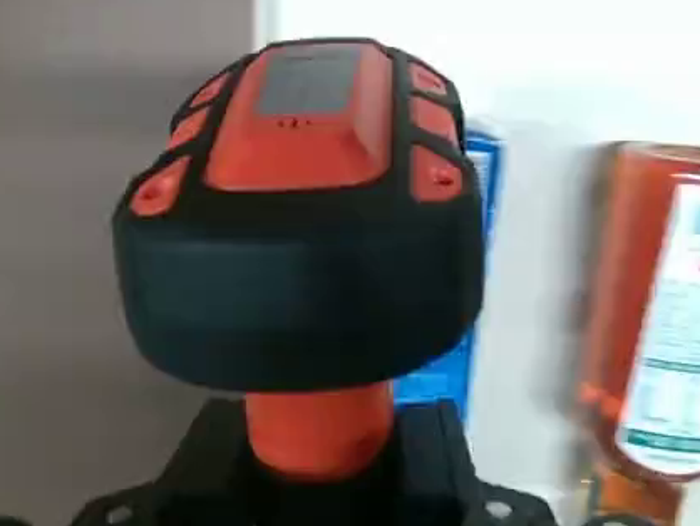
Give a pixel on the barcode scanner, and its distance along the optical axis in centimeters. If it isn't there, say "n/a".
(302, 223), 8.2 centimeters
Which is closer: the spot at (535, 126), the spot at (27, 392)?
the spot at (535, 126)
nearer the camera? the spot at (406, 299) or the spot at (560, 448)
the spot at (406, 299)
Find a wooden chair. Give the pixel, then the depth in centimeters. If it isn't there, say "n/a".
n/a
